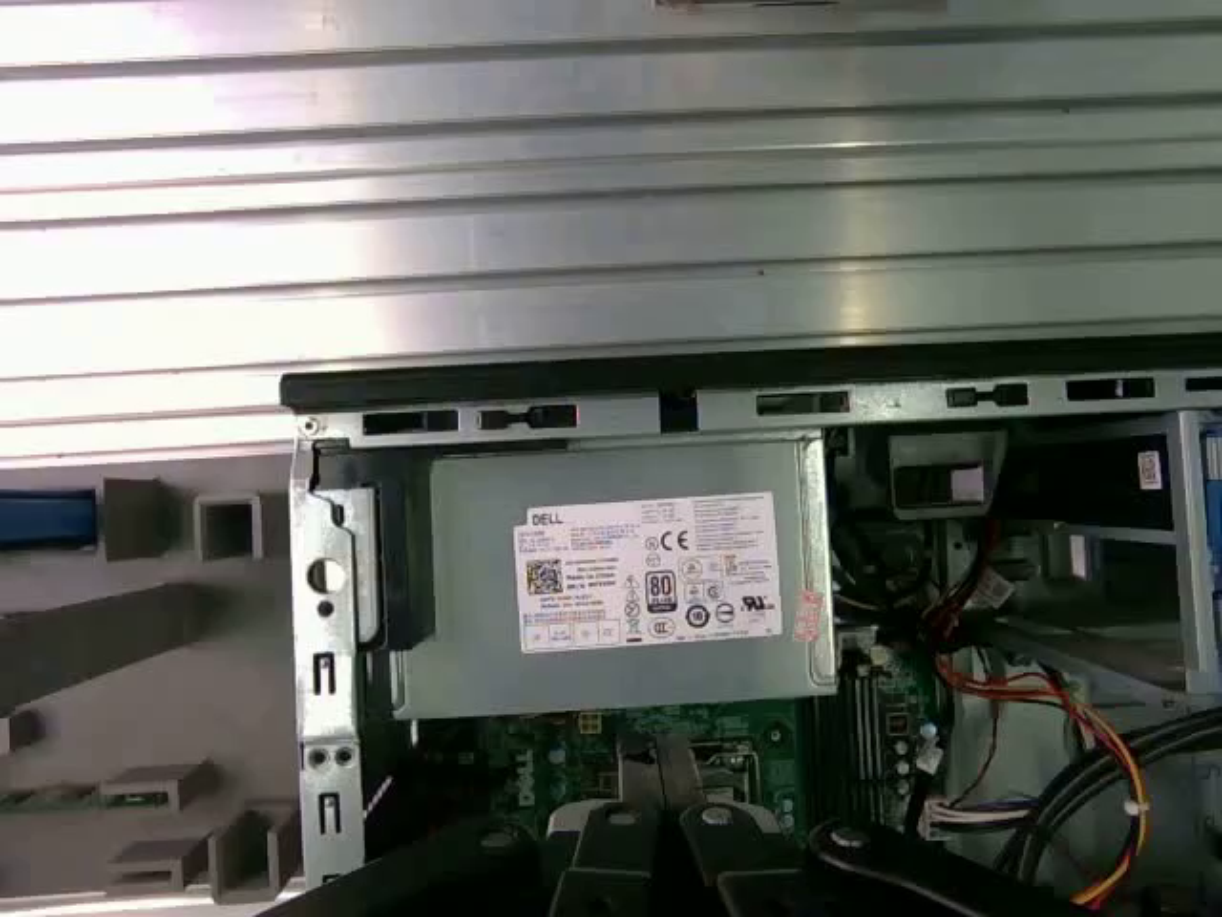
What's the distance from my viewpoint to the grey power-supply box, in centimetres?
22.2 centimeters
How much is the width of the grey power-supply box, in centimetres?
7.6 centimeters
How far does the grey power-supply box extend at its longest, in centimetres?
11.6 centimeters
